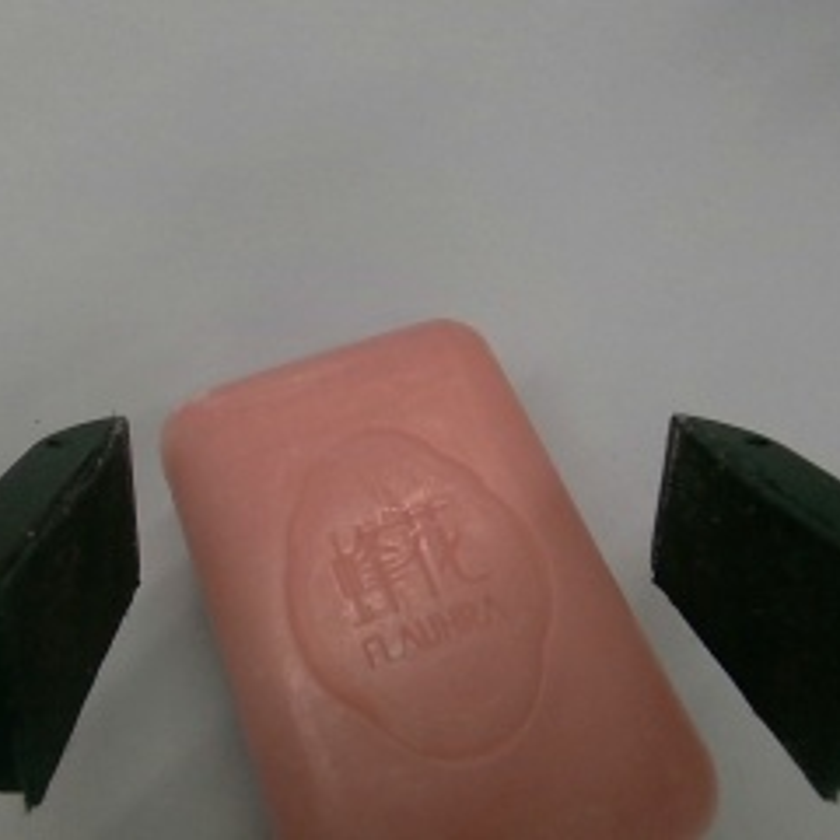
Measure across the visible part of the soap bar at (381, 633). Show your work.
Real size ≈ 5.0 cm
Edge pixels: (231, 680), (603, 565)
Apparent size = √((603 - 231)² + (680 - 565)²) = 389 px
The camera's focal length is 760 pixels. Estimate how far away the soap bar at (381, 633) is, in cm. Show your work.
Distance from the camera = focal length × real size / apparent size = 760 × 5.0 / 389 = 9.8 cm
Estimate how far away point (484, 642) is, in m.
0.094
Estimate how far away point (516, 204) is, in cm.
15.9
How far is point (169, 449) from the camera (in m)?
0.111
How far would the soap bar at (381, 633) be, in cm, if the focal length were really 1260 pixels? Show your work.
Distance from the camera = focal length × real size / apparent size = 1260 × 5.0 / 389 = 16.2 cm
